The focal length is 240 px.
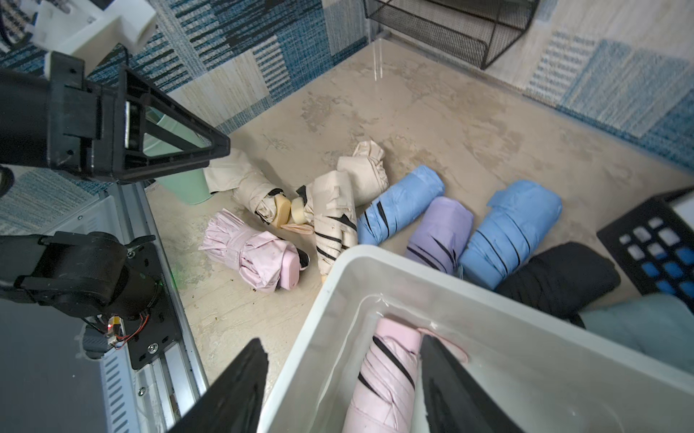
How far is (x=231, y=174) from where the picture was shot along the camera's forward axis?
42.6 cm

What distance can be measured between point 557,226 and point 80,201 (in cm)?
92.1

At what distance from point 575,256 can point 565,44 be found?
1.192 feet

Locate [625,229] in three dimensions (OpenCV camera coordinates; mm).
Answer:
(354, 18, 303)

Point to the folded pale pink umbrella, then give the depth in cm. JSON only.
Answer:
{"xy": [383, 374], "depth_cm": 26.3}

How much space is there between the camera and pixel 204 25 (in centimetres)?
49.7

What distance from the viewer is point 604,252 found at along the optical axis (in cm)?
32.9

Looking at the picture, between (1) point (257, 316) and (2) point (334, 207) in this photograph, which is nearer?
(2) point (334, 207)

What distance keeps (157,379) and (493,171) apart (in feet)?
1.966

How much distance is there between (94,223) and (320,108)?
53.8cm

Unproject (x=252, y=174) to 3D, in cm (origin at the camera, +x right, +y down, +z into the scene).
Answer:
(-15.9, -6.6, 43.0)

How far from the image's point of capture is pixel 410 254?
347 millimetres

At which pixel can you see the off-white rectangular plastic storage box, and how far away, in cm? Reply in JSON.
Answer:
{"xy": [338, 277], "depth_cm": 21.7}

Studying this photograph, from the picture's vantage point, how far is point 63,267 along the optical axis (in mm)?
276

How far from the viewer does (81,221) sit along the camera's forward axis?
0.520 meters

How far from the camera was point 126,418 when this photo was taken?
32.5 centimetres

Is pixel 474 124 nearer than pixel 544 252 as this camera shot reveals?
No

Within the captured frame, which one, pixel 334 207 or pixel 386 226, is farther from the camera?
pixel 386 226

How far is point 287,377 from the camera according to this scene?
189 mm
